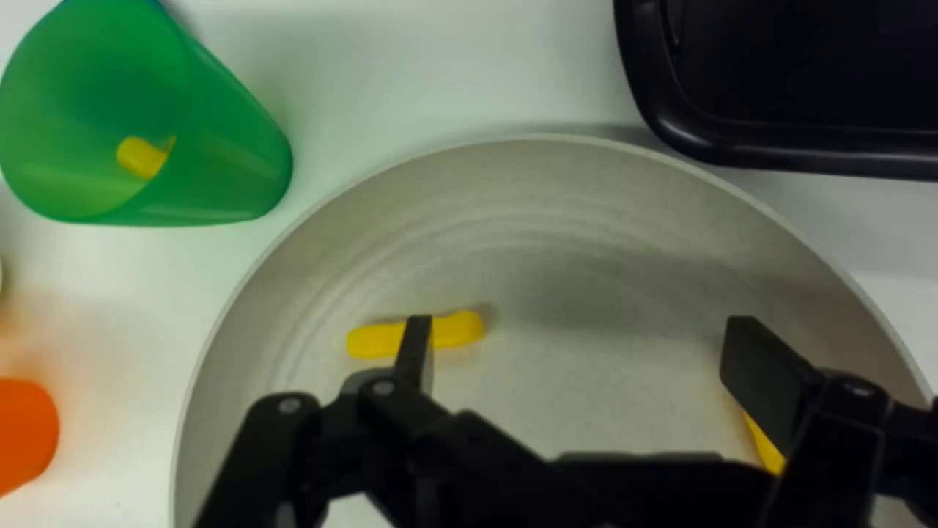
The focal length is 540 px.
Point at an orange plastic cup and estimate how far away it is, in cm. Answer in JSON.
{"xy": [27, 408], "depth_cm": 25.0}
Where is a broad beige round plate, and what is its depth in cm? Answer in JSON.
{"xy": [574, 235], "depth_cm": 20.3}
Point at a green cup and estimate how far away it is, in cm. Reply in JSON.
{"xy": [144, 144], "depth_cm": 21.8}
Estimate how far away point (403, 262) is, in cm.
21.8
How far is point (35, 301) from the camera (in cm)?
27.4
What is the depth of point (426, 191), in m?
0.21
